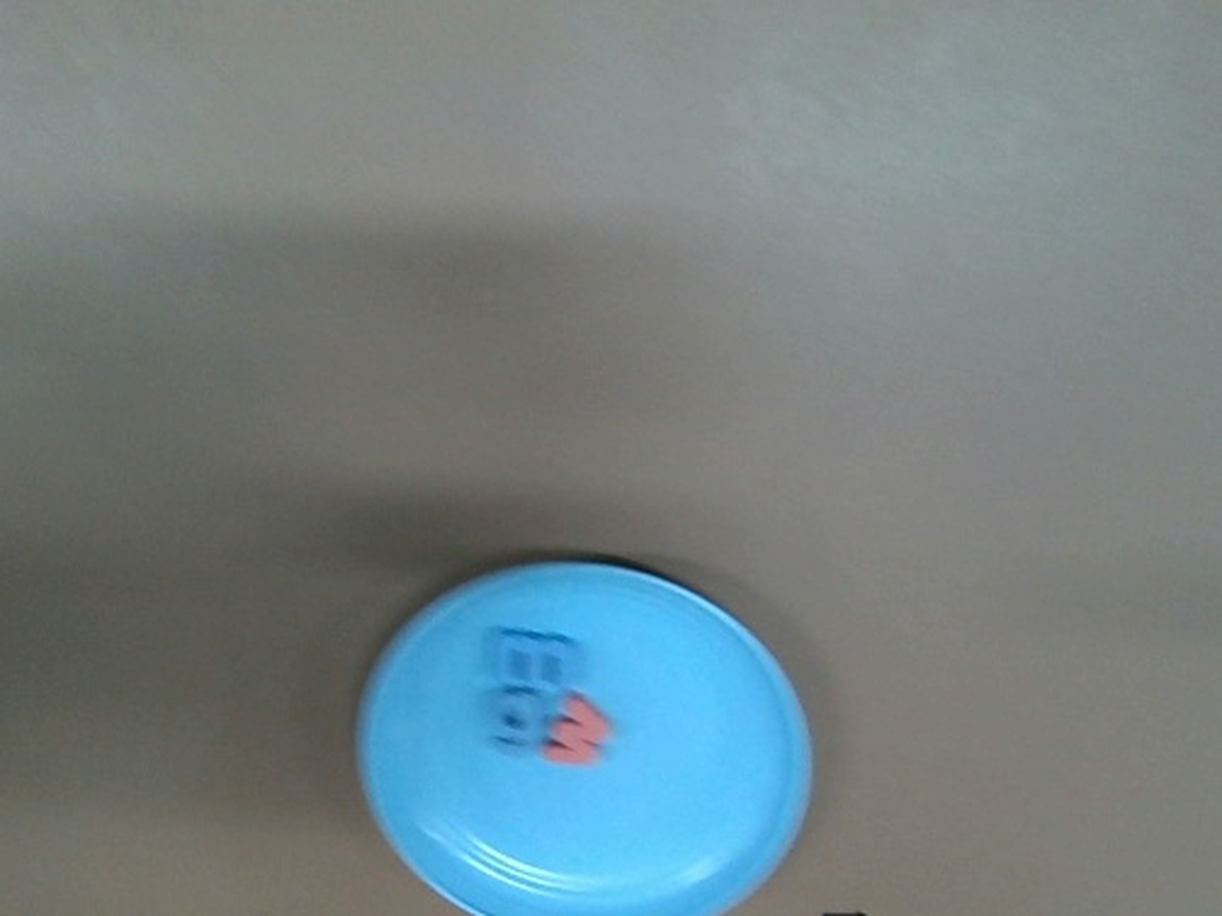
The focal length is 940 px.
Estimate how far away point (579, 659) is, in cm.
41.8
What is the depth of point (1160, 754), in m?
0.420
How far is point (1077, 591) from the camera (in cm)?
39.4
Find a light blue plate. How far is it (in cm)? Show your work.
Position in the image: (584, 742)
Edge pixels: (360, 753), (807, 753)
Size in the image = 807 - 360 = 447 px
Physical size ≈ 19.7 cm
Distance = focal length * physical size / size in the image = 940 * 19.7 / 447 = 41.4 cm
